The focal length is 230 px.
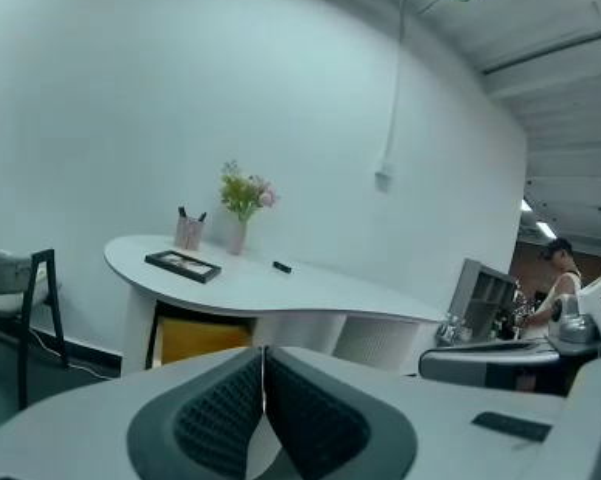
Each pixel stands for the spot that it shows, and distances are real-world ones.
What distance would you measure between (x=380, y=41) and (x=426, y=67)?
0.400 metres

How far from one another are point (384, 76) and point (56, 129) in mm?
1745

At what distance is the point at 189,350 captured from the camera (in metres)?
0.539

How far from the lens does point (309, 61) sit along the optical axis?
1026 millimetres

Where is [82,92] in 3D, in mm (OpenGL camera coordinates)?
(-946, 673, -662)

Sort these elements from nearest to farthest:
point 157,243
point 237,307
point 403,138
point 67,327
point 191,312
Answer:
point 237,307
point 191,312
point 157,243
point 67,327
point 403,138

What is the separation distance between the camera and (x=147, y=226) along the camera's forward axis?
87.6cm

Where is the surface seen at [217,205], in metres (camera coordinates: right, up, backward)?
(-0.361, 0.154, -0.975)

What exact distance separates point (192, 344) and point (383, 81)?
5.149 ft

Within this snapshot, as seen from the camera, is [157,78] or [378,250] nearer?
[157,78]

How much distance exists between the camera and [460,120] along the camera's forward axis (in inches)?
58.14

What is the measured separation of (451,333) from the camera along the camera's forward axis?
158.1 cm

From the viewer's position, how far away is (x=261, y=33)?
3.008 ft

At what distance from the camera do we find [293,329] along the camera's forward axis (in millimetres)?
1201

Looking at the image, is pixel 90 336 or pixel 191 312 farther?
pixel 90 336

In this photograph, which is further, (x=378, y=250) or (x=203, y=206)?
(x=378, y=250)

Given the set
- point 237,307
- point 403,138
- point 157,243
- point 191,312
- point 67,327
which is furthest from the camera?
point 403,138

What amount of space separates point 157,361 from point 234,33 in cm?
133.6

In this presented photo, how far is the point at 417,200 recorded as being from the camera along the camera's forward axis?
4.568 ft

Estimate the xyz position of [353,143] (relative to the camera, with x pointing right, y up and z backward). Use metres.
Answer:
(0.289, 0.503, -1.179)

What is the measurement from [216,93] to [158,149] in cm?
36.1

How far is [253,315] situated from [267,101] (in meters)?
0.964

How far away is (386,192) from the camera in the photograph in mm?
1296
